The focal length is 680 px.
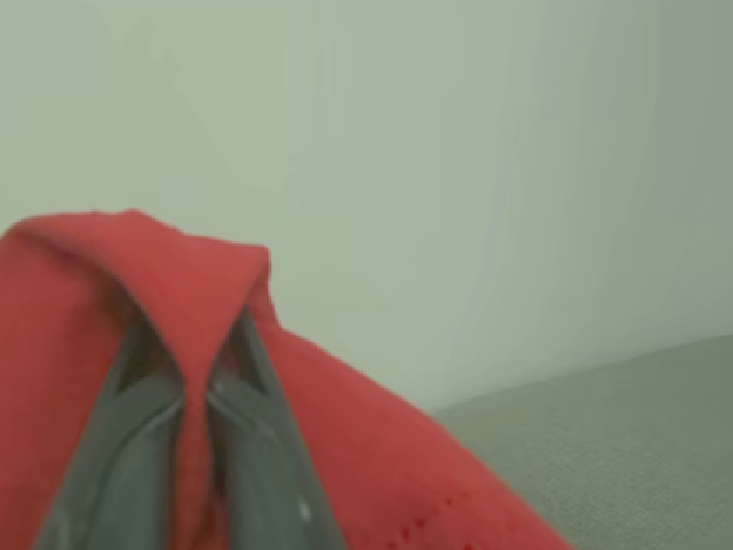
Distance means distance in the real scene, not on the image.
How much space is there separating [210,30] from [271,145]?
0.116 m

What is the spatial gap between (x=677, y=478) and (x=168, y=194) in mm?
496

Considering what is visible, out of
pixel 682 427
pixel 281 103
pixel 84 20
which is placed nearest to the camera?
pixel 84 20

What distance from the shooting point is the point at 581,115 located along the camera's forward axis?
83.0 cm

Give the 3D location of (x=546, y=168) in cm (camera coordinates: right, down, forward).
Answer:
(19.4, -11.9, 82.0)

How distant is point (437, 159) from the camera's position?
725 millimetres

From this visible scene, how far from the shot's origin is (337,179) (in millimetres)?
658

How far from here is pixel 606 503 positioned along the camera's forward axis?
0.614 m

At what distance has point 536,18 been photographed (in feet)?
2.461

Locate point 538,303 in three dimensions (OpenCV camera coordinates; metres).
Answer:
(0.196, 0.033, 0.874)

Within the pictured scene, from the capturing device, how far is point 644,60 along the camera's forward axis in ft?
2.787

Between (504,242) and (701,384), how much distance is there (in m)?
0.290

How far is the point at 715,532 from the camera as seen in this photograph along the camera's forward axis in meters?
0.579

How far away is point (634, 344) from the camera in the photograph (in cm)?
101.4

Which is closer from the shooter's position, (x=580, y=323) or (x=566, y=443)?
(x=566, y=443)

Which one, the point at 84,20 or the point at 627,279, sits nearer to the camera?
the point at 84,20

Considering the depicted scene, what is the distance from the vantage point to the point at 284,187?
2.054ft

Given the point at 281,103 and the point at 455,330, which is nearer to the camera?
the point at 281,103

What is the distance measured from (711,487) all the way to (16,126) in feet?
2.091

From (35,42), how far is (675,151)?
784 millimetres

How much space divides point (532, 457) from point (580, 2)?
0.470 m

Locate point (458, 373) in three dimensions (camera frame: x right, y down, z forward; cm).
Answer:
(10.2, 11.2, 82.7)

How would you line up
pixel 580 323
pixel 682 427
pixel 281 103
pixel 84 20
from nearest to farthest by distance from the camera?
pixel 84 20
pixel 281 103
pixel 682 427
pixel 580 323
